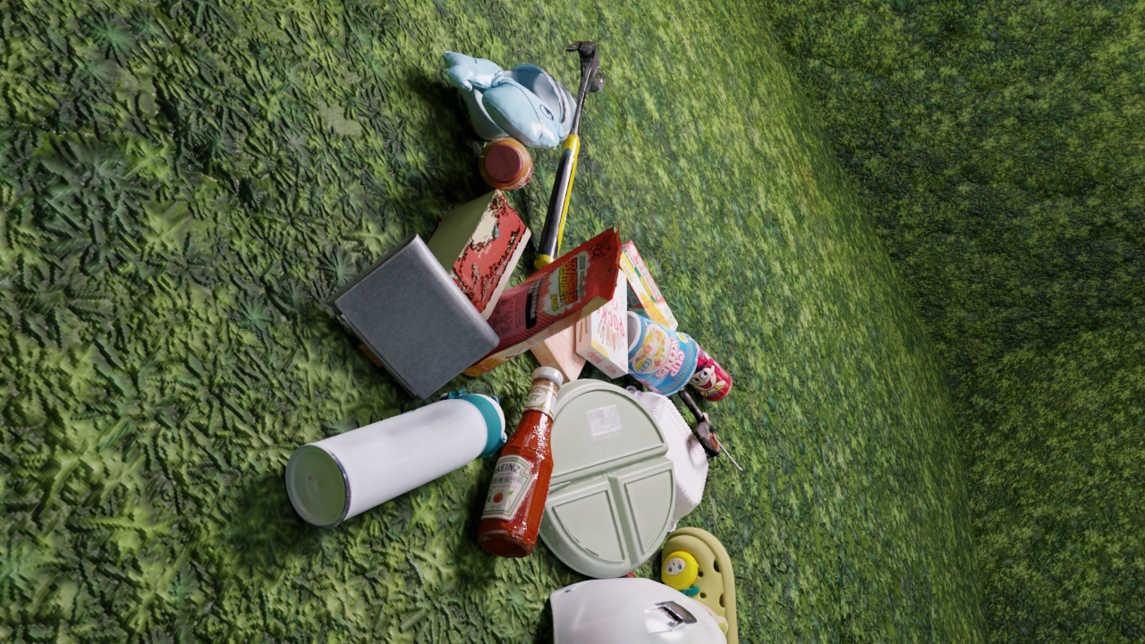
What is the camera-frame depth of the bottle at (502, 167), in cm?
93.2
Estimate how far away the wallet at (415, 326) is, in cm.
75.4
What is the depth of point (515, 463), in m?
0.813
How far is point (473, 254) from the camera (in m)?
0.803
